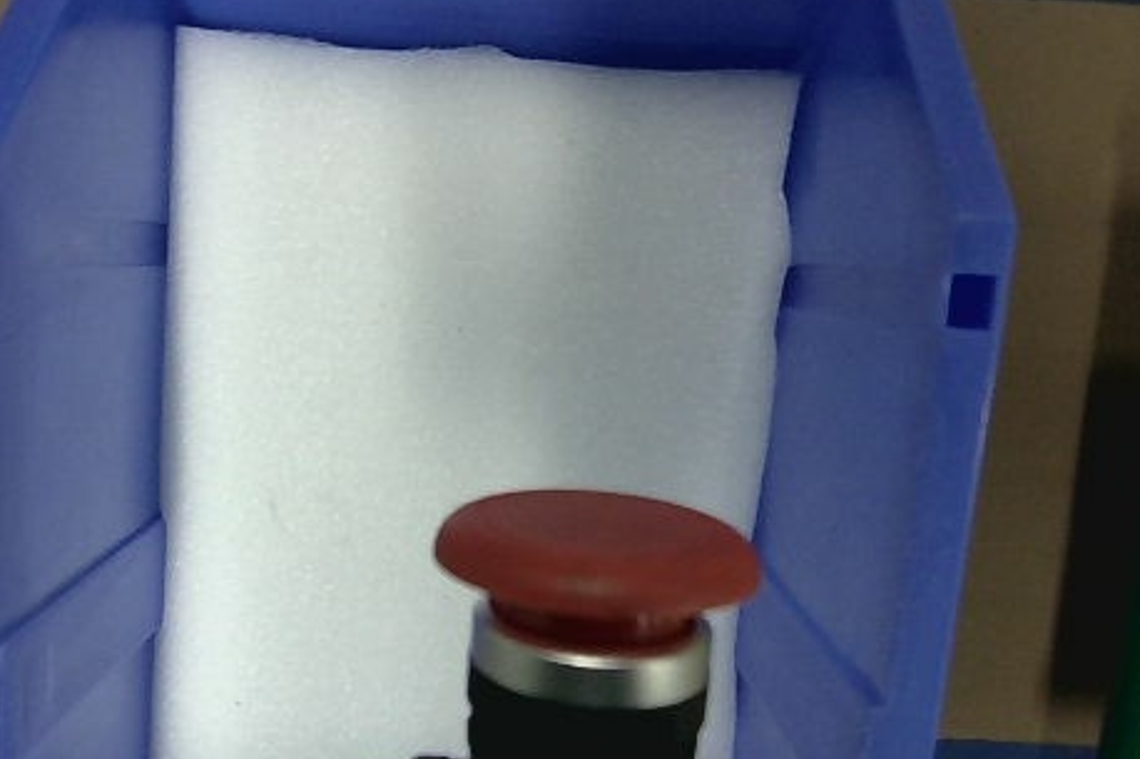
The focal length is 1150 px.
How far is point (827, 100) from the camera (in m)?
0.290
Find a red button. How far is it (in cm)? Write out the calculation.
Location: (581, 566)
Edge pixels: (435, 558), (761, 577)
Apparent size = √((761 − 435)² + (577 − 558)²) = 327 px
True size ≈ 3.9 cm
Distance from the camera = focal length × true size / apparent size = 1150 × 3.9 / 327 = 13.7 cm
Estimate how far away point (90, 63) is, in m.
0.259
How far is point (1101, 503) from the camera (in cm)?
36.1
